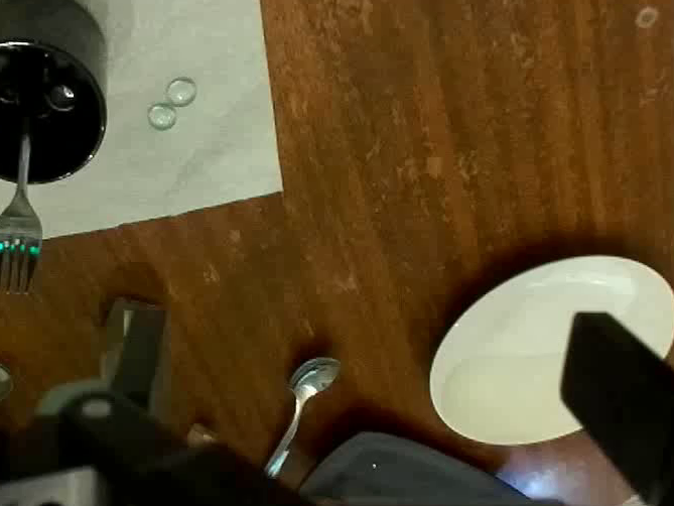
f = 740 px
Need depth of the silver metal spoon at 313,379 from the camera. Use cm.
~63.8 centimetres
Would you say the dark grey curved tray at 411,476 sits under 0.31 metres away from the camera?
No
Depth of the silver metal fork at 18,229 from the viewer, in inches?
~14.6 inches
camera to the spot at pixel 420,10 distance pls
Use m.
~0.494 metres
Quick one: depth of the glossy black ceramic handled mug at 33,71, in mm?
~406 millimetres
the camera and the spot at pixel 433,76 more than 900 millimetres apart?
No
